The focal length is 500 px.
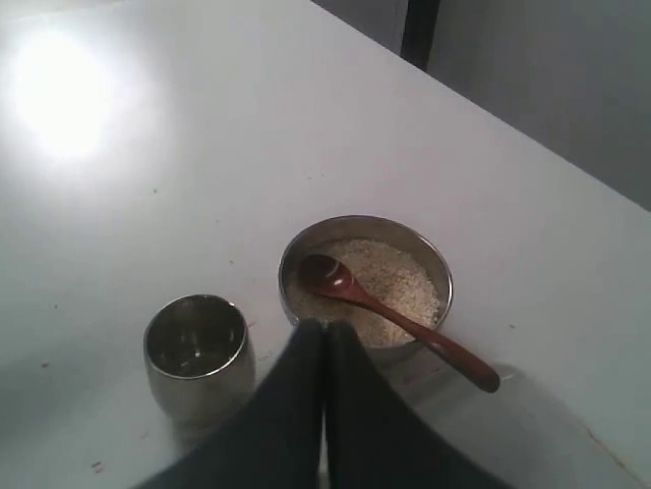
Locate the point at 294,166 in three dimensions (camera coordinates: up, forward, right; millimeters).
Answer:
(71, 639, -38)

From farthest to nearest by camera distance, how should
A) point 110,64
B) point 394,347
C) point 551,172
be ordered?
point 110,64 → point 551,172 → point 394,347

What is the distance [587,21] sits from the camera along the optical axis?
0.908m

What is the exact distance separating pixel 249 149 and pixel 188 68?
28.1 cm

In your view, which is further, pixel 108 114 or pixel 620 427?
pixel 108 114

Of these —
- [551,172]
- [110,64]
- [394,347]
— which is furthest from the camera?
[110,64]

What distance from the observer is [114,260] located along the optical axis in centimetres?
52.3

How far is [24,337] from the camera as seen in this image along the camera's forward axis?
453mm

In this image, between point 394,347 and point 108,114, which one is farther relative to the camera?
point 108,114

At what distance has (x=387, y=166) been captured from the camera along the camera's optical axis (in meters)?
0.635

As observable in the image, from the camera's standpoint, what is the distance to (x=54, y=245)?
0.544 metres

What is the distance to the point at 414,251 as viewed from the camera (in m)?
0.448

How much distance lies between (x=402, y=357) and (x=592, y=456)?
0.149 meters

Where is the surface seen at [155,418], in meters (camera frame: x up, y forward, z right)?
(-0.152, 0.392, -0.131)

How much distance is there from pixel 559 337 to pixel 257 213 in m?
0.330

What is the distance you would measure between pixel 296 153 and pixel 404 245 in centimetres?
26.1

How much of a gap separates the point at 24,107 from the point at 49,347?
48.6cm

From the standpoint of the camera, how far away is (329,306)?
416 millimetres

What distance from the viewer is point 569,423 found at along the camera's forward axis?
38.0 cm

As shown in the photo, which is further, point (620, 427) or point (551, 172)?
point (551, 172)

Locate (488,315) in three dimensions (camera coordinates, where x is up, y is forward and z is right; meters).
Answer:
(-0.084, 0.458, 0.150)

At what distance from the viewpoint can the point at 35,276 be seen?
1.672ft

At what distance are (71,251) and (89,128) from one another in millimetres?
256
